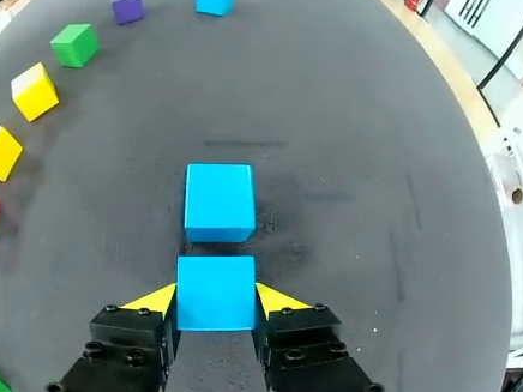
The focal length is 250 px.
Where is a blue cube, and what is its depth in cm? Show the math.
Location: (215, 290)
Opposite edges: (176, 294), (256, 294)
Apparent size = 256 - 176 = 80 px
True size ≈ 3.0 cm
Distance = focal length · true size / apparent size = 250 · 3.0 / 80 = 9.4 cm
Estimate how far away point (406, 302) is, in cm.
12.1
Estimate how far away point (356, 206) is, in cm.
14.3
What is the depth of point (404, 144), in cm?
16.7
